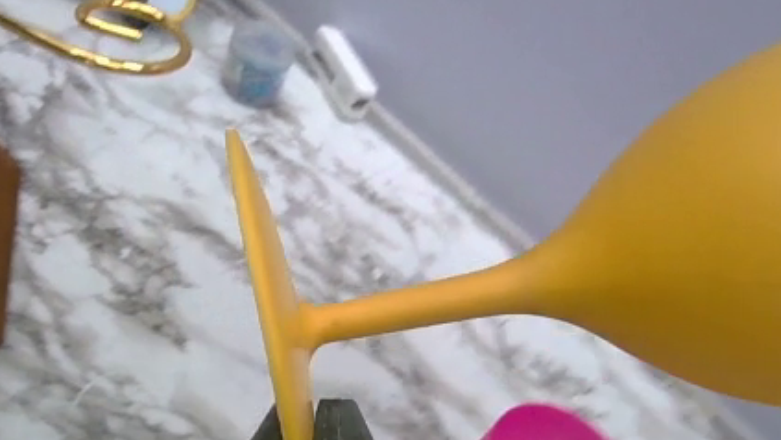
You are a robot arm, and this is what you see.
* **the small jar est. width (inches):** 2.2
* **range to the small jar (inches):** 25.3
